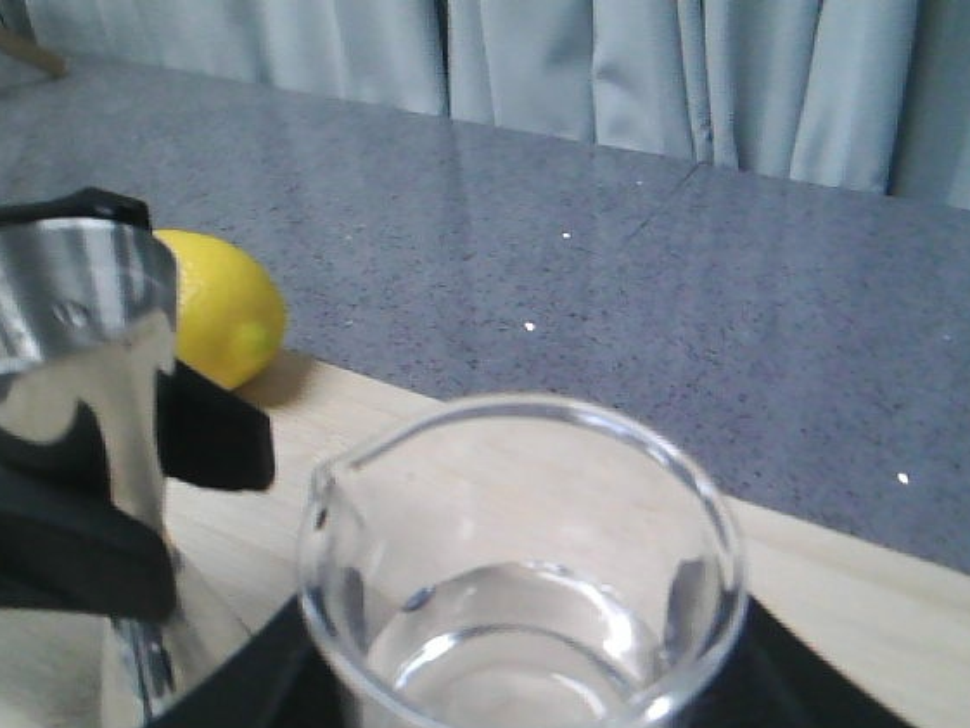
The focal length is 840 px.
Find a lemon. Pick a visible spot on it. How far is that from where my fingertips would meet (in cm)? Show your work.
Where the fingertips would meet: at (530, 627), depth ≈ 11.7 cm
Lemon: at (232, 315), depth ≈ 32.3 cm
Forward = object depth - fingertip depth = 32.3 - 11.7 = 20.6 cm
Right of the fingertips ≈ -11.2 cm
Down from the fingertips ≈ -6.3 cm
Total distance = √(forward² + right² + down²) = √(20.6² + (-11.2)² + (-6.3)²) = 24.3 cm
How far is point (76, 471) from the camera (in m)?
0.14
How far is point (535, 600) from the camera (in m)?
0.14
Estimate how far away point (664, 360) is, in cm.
40.3
